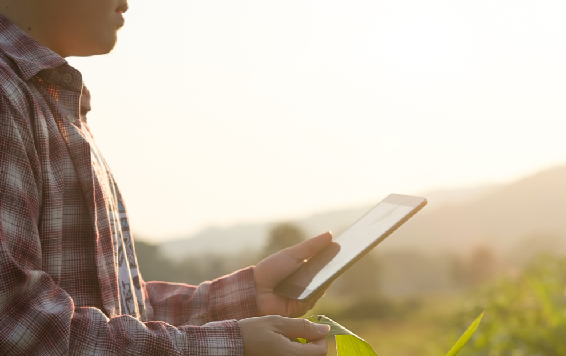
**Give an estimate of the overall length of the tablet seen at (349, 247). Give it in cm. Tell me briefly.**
Estimated 18.0 centimeters.

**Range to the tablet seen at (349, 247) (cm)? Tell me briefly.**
Roughly 69.7 centimeters.

